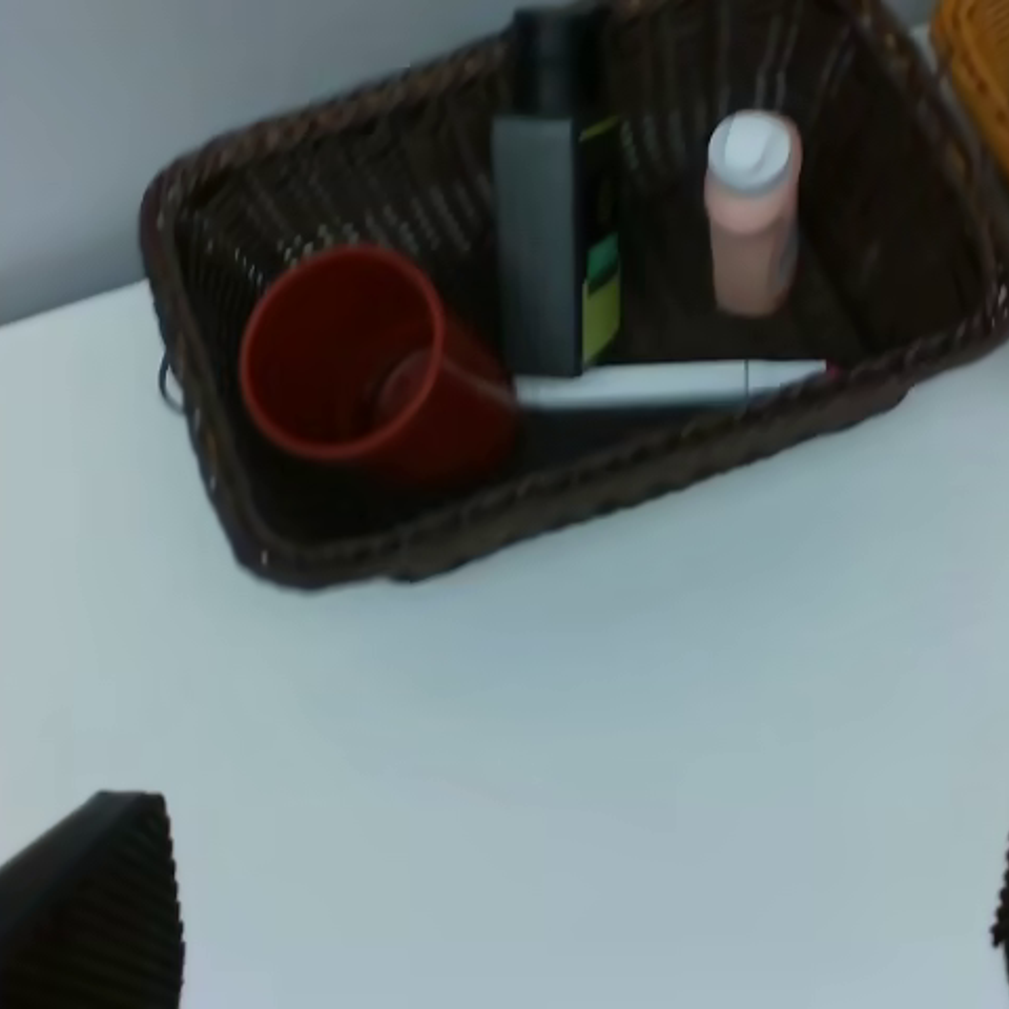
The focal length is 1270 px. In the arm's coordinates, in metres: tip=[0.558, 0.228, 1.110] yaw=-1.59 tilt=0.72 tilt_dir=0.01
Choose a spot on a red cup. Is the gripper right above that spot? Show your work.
Red cup: pixel (366, 379)
Going straight down, the gripper lands at: (587, 910)
Gap right in the picture: about -0.088 m
Gap up in the picture: about 0.207 m
Picture right, in the arm's axes = (cos(yaw), sin(yaw)) = (cos(-1.59), sin(-1.59)) = (-0.019, -1.000)
Picture up, in the arm's axes = (-sin(yaw), cos(yaw)) = (1.000, -0.019)
Move = gap right * picture right + gap up * picture up = -0.088 * (-0.019, -1.000) + 0.207 * (1.000, -0.019) = (0.209, 0.084) m
Target = tip + move = (0.558, 0.228) + (0.209, 0.084) = (0.767, 0.312) m
Distance to move = sqrt(0.209^2 + 0.084^2) = 0.225 m
Lined up (within 0.02 m)? 0.225 >= 0.02, so no
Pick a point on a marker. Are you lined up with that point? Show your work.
Marker: pixel (671, 383)
Going straight down, the gripper lands at: (587, 910)
Gap right in the picture: about 0.037 m
Gap up in the picture: about 0.204 m
Picture right, in the arm's axes = (cos(yaw), sin(yaw)) = (cos(-1.59), sin(-1.59)) = (-0.019, -1.000)
Picture up, in the arm's axes = (-sin(yaw), cos(yaw)) = (1.000, -0.019)
Move = gap right * picture right + gap up * picture up = 0.037 * (-0.019, -1.000) + 0.204 * (1.000, -0.019) = (0.203, -0.041) m
Target = tip + move = (0.558, 0.228) + (0.203, -0.041) = (0.761, 0.187) m
Distance to move = sqrt(0.203^2 + (-0.041)^2) = 0.207 m
Lined up (within 0.02 m)? 0.207 >= 0.02, so no
